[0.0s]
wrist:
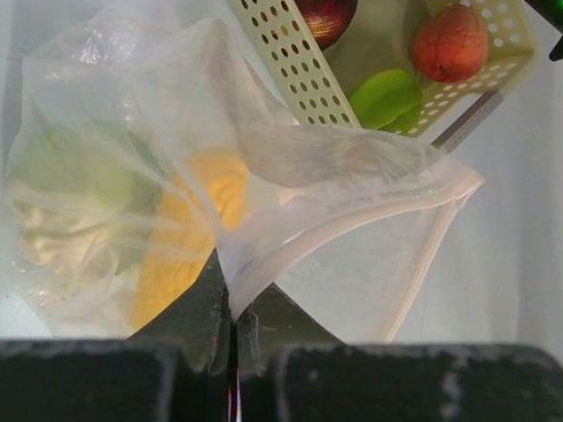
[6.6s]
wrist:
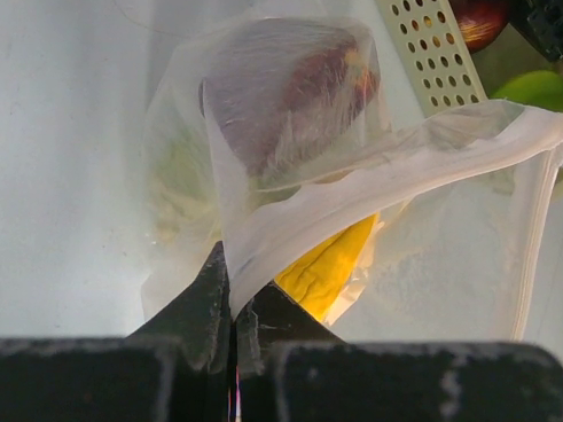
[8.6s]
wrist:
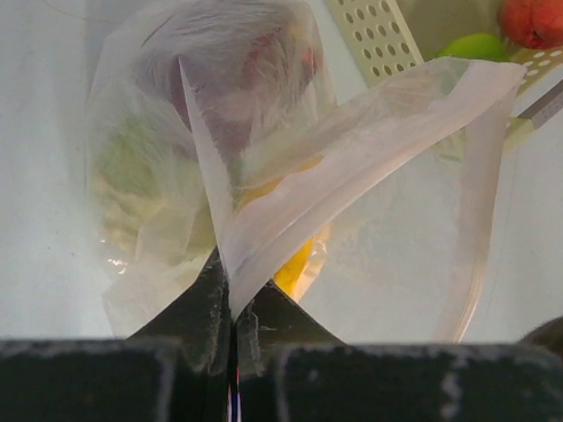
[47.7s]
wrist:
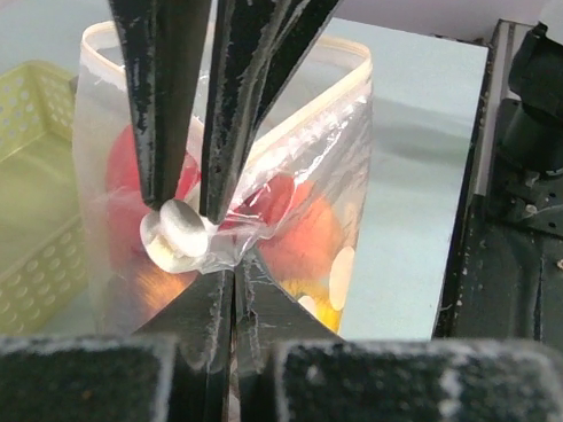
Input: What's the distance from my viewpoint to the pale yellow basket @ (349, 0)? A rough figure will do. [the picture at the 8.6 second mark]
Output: 340 mm
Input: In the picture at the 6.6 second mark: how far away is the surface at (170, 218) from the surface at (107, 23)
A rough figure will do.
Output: 140 mm
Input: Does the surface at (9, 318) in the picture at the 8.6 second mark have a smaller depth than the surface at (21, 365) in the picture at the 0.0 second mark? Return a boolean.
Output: false
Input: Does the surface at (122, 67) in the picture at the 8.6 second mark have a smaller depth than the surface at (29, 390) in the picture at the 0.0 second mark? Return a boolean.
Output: false
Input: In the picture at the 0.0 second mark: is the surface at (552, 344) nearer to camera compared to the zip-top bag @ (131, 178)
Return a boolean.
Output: false
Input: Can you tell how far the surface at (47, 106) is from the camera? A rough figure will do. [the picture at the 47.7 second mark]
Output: 495 mm
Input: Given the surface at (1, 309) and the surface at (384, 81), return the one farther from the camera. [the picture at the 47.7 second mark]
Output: the surface at (384, 81)
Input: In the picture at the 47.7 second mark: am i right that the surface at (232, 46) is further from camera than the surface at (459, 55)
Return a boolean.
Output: false
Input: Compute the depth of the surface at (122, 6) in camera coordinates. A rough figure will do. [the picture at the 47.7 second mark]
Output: 93 mm
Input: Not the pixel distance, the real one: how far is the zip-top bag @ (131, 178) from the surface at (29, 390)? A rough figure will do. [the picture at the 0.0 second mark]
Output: 248 mm
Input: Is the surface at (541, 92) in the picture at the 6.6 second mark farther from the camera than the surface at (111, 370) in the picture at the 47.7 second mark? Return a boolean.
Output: true
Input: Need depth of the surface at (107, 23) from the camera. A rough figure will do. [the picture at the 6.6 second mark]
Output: 317 mm
